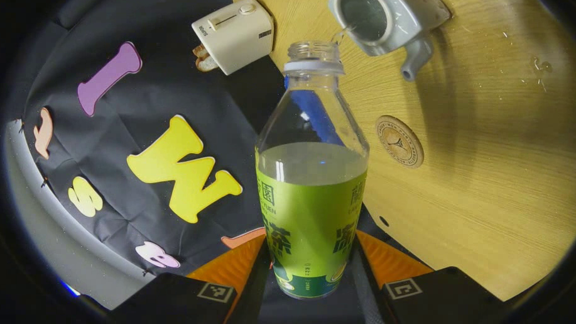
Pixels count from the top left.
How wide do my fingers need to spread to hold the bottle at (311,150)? Around 51 mm
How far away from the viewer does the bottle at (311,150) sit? Around 84 mm
